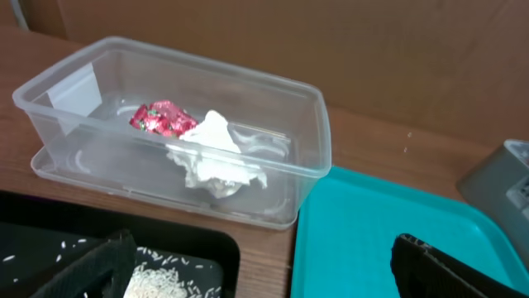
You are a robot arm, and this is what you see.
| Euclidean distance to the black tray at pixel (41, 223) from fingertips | 270 millimeters. |
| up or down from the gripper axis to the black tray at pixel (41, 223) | Down. |
